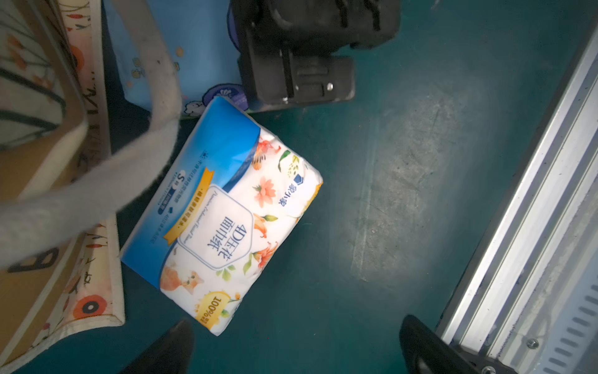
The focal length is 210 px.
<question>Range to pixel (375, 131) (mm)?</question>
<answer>approximately 191 mm</answer>
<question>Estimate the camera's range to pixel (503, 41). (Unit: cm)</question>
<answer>approximately 17.9 cm</answer>
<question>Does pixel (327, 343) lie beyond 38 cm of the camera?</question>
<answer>no</answer>
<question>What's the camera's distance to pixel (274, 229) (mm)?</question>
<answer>approximately 131 mm</answer>
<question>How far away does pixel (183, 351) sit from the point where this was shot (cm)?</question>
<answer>approximately 7.9 cm</answer>
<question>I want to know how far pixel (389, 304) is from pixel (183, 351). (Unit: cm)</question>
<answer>approximately 19.2 cm</answer>
